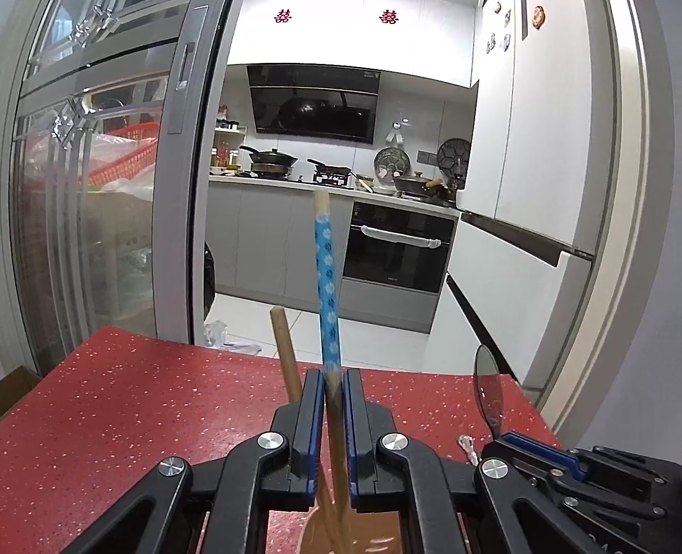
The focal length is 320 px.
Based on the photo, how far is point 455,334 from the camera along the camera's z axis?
1.05 m

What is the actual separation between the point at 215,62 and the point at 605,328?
2.242 feet

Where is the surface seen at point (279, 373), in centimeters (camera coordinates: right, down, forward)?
(-9.1, 14.2, 45.5)

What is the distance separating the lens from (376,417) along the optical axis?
0.09 m

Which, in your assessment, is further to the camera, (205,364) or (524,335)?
(524,335)

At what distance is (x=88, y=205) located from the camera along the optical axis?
0.50 metres

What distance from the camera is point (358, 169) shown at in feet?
7.32

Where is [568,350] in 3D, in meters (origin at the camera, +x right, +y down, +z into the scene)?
(0.420, 0.128, 0.471)

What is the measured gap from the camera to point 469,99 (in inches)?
73.80

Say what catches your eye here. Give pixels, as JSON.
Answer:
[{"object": "blue chopstick", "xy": [327, 284]}, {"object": "holder", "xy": [316, 539]}]

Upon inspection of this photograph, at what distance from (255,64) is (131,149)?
173.3 cm

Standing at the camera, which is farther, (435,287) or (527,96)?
(435,287)

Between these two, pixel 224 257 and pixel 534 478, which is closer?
pixel 534 478

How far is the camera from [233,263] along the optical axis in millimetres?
2012

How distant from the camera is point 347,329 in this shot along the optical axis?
1879 mm

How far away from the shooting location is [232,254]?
6.548ft

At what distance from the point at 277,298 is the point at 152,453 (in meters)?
1.79

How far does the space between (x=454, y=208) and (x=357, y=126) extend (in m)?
0.92
